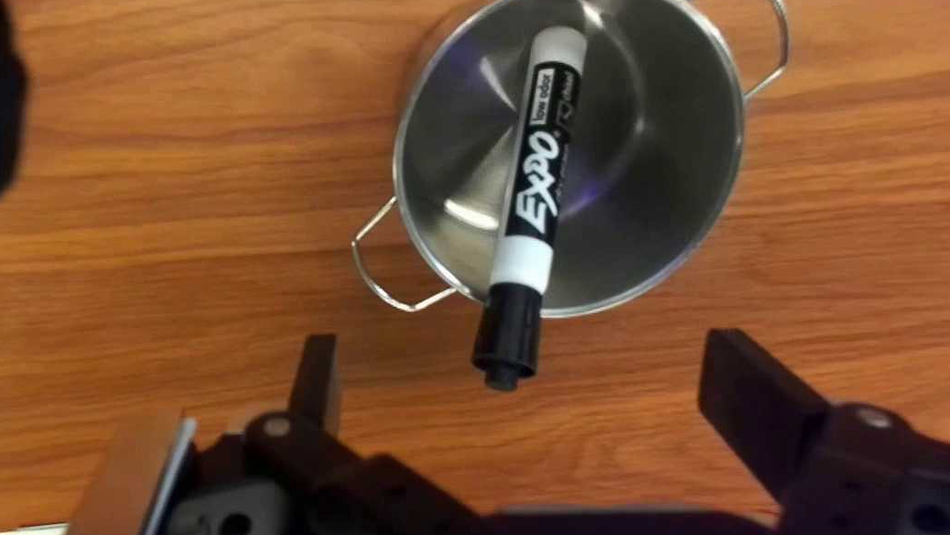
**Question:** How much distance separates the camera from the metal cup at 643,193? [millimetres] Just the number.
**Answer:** 228

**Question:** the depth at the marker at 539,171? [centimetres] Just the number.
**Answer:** 20.8

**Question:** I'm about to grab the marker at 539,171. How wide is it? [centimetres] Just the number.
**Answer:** 1.6

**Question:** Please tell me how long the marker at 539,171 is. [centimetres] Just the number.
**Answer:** 11.8

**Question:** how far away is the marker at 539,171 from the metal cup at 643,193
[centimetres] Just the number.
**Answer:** 4.4

